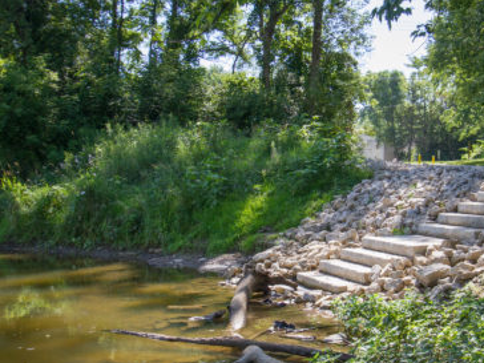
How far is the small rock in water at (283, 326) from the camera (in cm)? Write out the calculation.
Opposite edges: (272, 325), (295, 326)
Actual span ≈ 26.2 cm
Span in the image = √((295 − 272)² + (326 − 325)²) = 23 px
Focal length ≈ 530 px
Depth = focal length × actual span ÷ span in the image = 530 × 26.2 ÷ 23 = 603.7 cm
